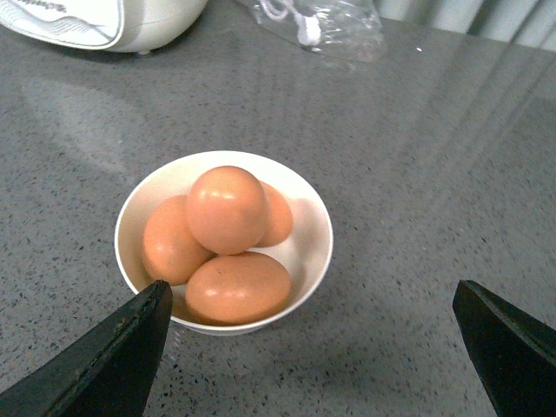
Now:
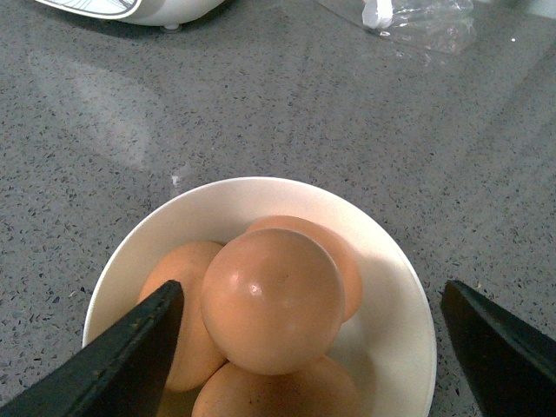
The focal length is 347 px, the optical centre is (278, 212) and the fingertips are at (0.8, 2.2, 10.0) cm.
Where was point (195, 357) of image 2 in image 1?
[184, 256]
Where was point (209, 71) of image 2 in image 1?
[178, 85]
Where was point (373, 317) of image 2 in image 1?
[302, 238]
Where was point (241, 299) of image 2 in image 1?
[208, 204]
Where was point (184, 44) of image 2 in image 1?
[156, 66]
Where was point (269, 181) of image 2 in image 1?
[226, 153]
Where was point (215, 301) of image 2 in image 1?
[193, 210]
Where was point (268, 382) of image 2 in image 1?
[230, 262]
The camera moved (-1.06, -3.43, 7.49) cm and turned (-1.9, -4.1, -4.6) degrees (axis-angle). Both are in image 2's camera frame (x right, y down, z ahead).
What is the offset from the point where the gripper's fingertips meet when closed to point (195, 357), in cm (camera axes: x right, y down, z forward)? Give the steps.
Match in image 1: (184, 256)
Lens distortion: small
Corrected for the turn = (184, 256) rotated by (1.9, 4.1, 4.6) degrees = (208, 237)
Parallax in y = 237 - 357 = -120 px
Pixels from centre = 237 - 212 = 25 px
Depth = (focal length * move down - pixels from centre * move ahead) / parallax = (347 * (-3.43) - 25 * 7.49) / (-120) = (-1190.21 - 187.25) / (-120) = -1377.46 / (-120) = 11.5 cm
Right of the camera = (x - centre x) * depth / focal length = (195 - 278) * 11.5 / 347 = -2.8 cm
Down from the camera = (y - centre y) * depth / focal length = (357 - 212) * 11.5 / 347 = 4.8 cm
From the fingertips = (right, down, depth) - fingertips = (-2.8, 4.8, 11.5) - (0.8, 2.2, 10.0) = (-3.6, 2.6, 1.5) cm
If I closed now, would that point be between the fingertips? no
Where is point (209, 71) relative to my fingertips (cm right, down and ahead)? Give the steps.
Match in image 1: (178, 85)
Lens distortion: small
Corrected for the turn = (178, 85) rotated by (1.9, 4.1, 4.6) degrees = (214, 67)
Parallax in x = 214 - 209 = 5 px, too small to triangulate
Depth: about 27.3 cm
Right of the camera = (x - centre x) * depth / focal length = (209 - 278) * 27.3 / 347 = -5.4 cm
Down from the camera = (y - centre y) * depth / focal length = (71 - 212) * 27.3 / 347 = -11.1 cm
From the fingertips = (right, down, depth) - fingertips = (-5.4, -11.1, 27.3) - (0.8, 2.2, 10.0) = (-6.2, -13.3, 17.3) cm
If I closed now, would that point be between the fingertips? no
